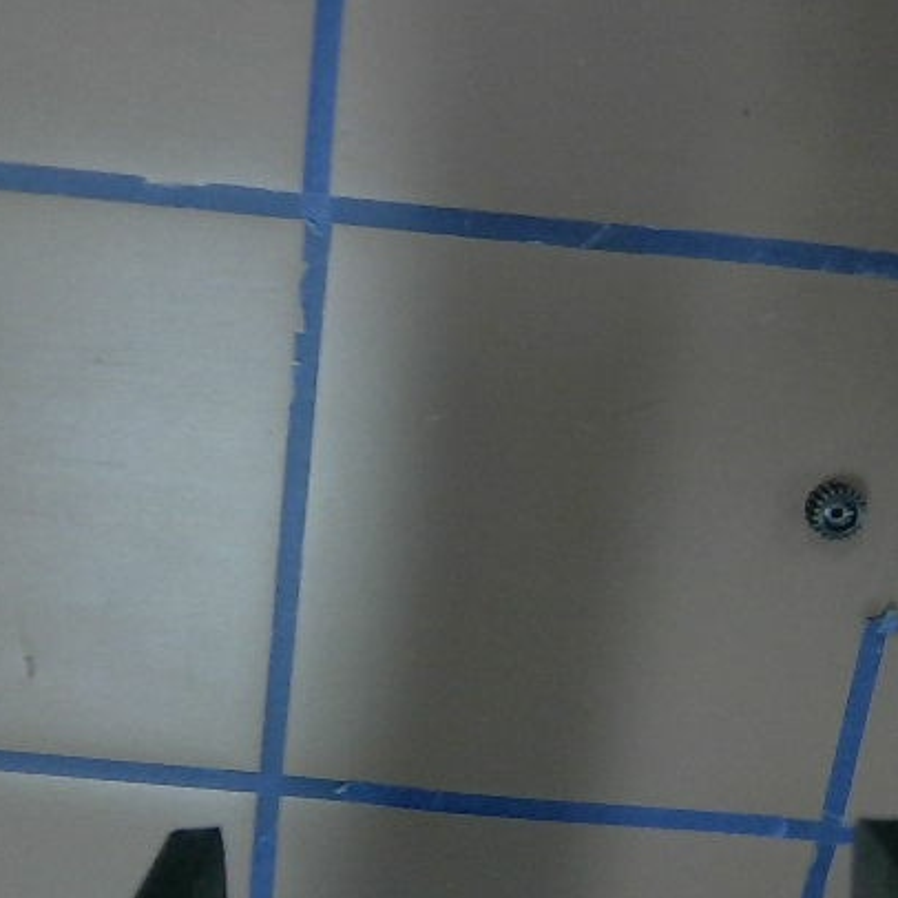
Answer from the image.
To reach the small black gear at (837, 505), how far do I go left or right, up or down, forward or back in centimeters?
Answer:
It's 13.5 centimeters right, 1.9 centimeters up and 24.4 centimeters forward.
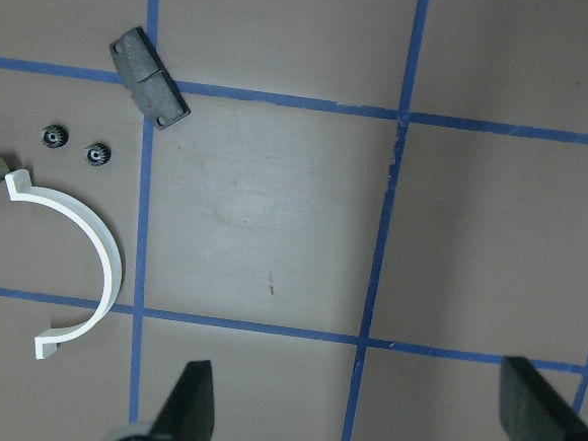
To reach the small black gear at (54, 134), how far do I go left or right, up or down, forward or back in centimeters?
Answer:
It's 26.6 centimeters left, 8.6 centimeters up and 29.8 centimeters forward.
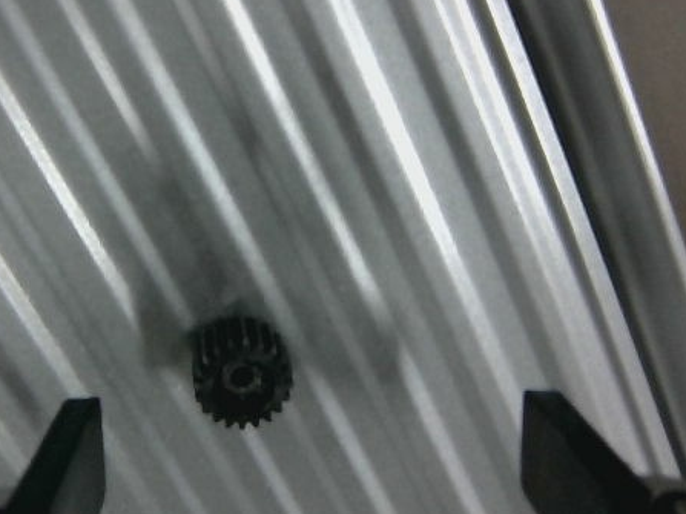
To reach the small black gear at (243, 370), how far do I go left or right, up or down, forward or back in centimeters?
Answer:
It's 1.4 centimeters left, 1.1 centimeters up and 0.4 centimeters back.
